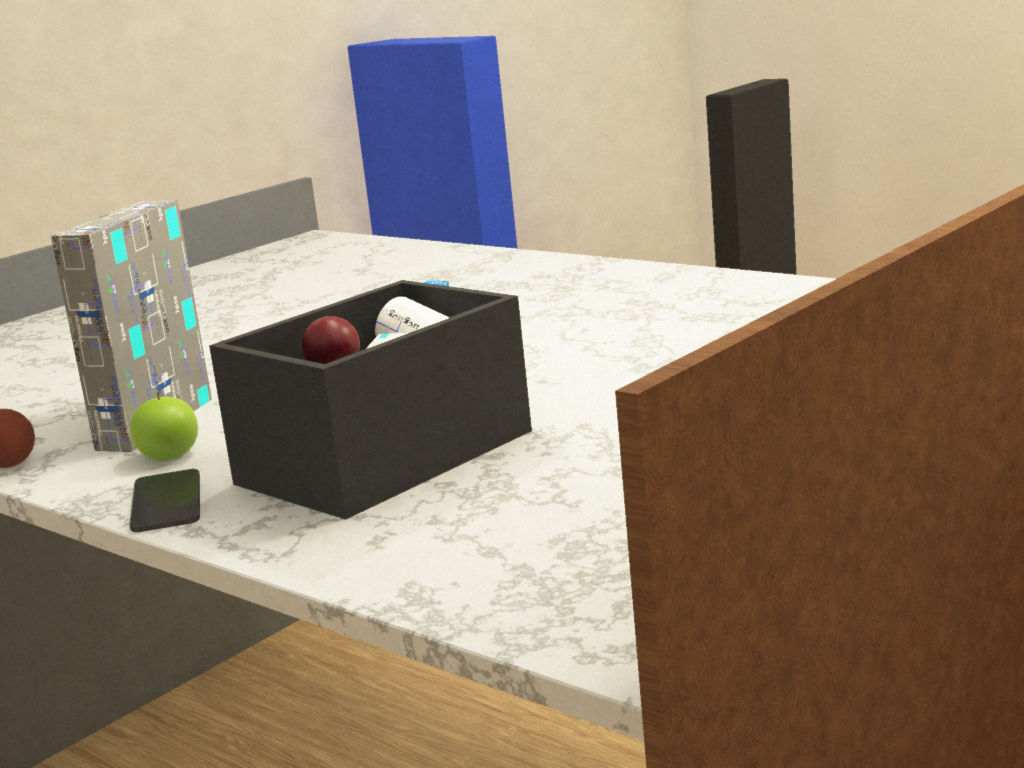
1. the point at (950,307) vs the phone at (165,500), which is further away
the phone at (165,500)
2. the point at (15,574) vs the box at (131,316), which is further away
the point at (15,574)
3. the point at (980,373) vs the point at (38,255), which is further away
the point at (38,255)
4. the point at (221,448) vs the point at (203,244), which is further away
the point at (203,244)
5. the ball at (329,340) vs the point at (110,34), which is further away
the point at (110,34)
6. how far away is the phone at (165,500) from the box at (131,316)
approx. 0.30 m
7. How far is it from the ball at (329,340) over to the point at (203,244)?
approx. 1.29 m
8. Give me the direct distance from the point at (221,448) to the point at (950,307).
approx. 0.90 m
